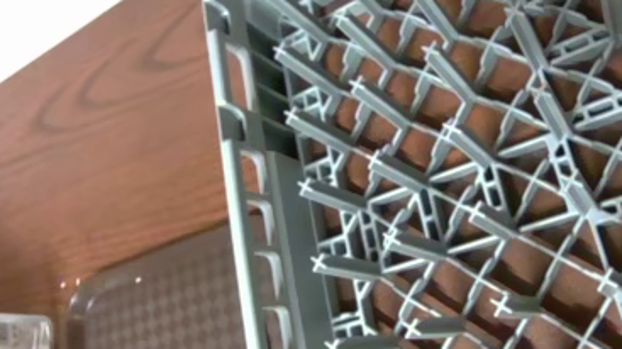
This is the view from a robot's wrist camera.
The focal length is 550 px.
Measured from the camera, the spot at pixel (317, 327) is 40 centimeters away.
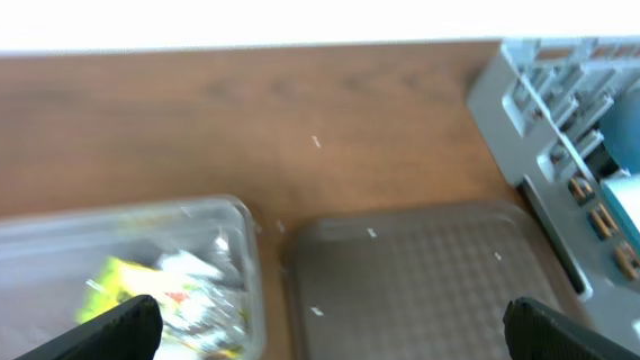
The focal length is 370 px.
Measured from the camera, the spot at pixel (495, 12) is 60 centimeters away.
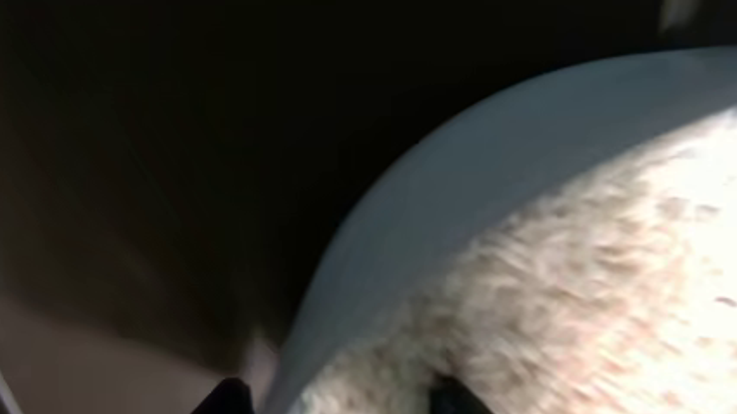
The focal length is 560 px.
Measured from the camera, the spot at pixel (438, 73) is 8 centimeters away.
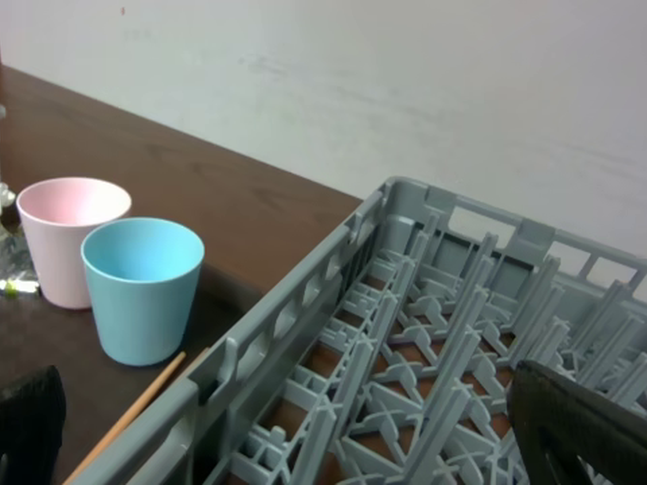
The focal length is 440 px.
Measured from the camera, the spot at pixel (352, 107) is 61 centimeters away.
